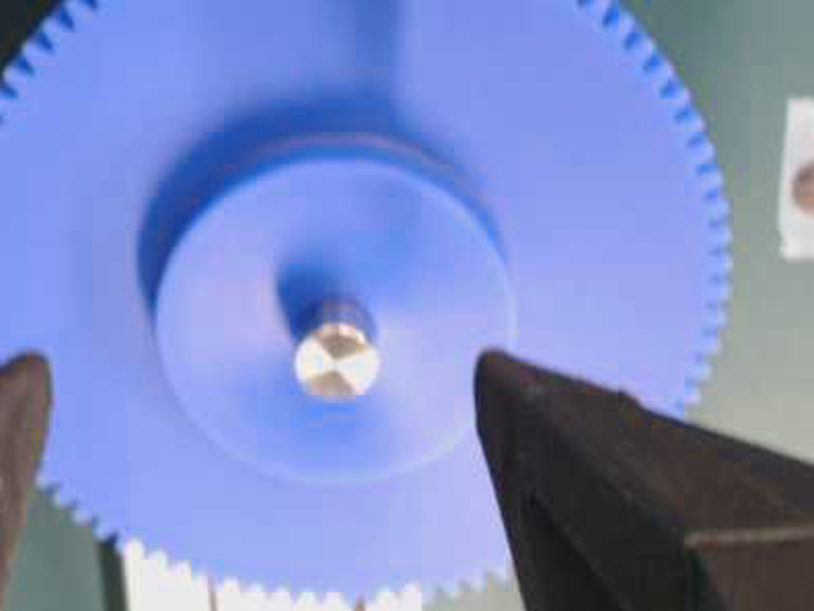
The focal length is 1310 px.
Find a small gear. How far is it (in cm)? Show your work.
Location: (348, 128)
Endpoints: (50, 487), (612, 1)
Size in the image = √((612 - 50)² + (487 - 1)²) = 743 px
Actual size ≈ 12.2 cm
Distance = focal length · actual size / size in the image = 1310 · 12.2 / 743 = 21.5 cm
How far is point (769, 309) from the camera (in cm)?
27.2
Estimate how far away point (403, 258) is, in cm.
19.6
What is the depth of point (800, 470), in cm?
11.2
